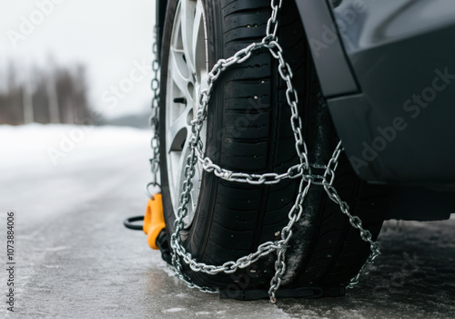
measured distance the yellow plastic piece seen at (x=154, y=220) to the wheel spoke seen at (x=181, y=74) - 28.3 centimetres
measured distance pixel (x=320, y=259) to pixel (x=409, y=55) - 36.2 centimetres
measured distance pixel (x=410, y=203) to pixel (x=269, y=84) - 27.8 centimetres
nearer the camera, the yellow plastic piece or pixel (x=269, y=84) - pixel (x=269, y=84)
distance from camera to the wheel spoke seen at (x=181, y=74) - 138.9 centimetres
pixel (x=320, y=259) depth estimate - 118.1 centimetres
